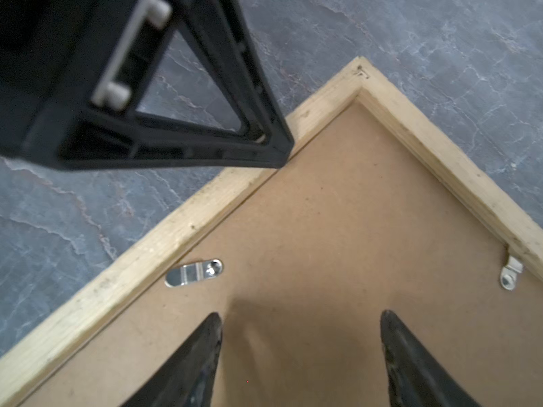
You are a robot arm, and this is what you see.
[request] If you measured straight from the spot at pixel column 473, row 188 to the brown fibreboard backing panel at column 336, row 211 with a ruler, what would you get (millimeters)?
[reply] Approximately 70 mm
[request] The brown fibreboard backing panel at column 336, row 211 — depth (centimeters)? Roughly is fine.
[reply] Approximately 12 cm
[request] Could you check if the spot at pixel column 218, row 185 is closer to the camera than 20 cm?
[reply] Yes
